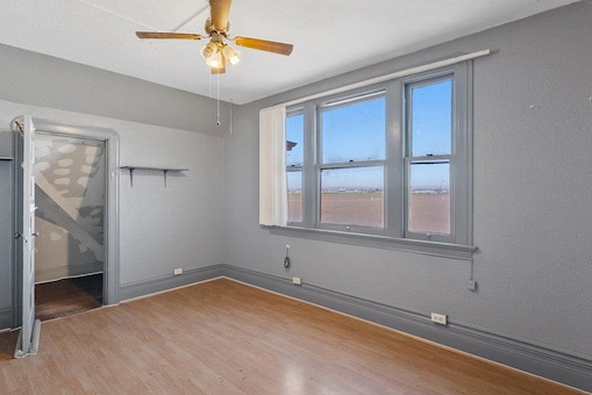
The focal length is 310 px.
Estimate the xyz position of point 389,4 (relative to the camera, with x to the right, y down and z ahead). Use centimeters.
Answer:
(61, -130, 212)

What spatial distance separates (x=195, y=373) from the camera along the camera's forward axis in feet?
7.43

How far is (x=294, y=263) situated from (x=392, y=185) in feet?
5.00

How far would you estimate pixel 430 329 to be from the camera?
2829 mm

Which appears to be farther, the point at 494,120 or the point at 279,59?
the point at 279,59

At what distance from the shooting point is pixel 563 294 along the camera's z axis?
227 cm

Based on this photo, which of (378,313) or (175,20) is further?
(378,313)

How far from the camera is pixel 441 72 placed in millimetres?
2770

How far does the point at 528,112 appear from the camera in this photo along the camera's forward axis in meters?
2.37

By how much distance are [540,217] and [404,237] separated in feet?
3.34

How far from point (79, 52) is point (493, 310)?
4.06m

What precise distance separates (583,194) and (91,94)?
4.30 metres

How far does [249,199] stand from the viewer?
4403 mm

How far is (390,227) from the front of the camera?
122 inches

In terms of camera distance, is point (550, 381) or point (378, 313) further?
point (378, 313)

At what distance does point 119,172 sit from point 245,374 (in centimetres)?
270

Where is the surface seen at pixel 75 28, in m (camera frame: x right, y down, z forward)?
(-1.68, -1.28, 2.25)

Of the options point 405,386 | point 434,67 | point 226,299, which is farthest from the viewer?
point 226,299

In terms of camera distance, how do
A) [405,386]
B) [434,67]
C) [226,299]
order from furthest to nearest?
[226,299]
[434,67]
[405,386]

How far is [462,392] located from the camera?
2.15 metres

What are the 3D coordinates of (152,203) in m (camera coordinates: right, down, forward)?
(-1.87, 0.08, 3.96)

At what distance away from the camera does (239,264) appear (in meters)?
4.54

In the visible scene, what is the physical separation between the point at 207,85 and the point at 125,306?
2745 millimetres
